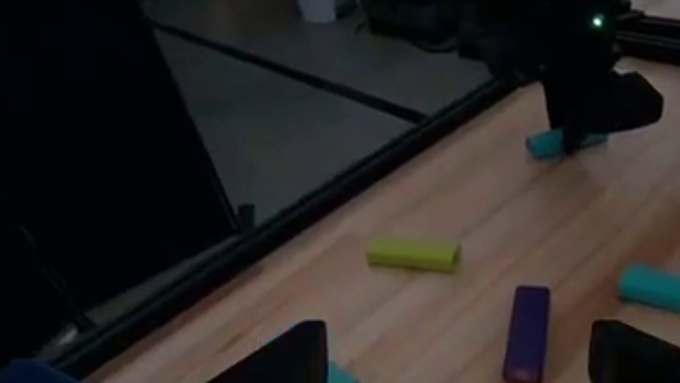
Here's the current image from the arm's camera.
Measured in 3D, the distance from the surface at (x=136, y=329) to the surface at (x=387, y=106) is 83.9 inches.
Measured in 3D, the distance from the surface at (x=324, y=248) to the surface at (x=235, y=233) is 58.7 inches.
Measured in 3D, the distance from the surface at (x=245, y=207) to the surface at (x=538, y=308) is 72.3 inches.
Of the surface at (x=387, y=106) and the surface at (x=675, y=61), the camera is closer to the surface at (x=675, y=61).
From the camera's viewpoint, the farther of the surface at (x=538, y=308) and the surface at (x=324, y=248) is the surface at (x=324, y=248).
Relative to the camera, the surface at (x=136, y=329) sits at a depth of 19.6 inches.
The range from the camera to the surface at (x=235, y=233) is 78.6 inches.
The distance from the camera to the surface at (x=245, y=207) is 85.9 inches.
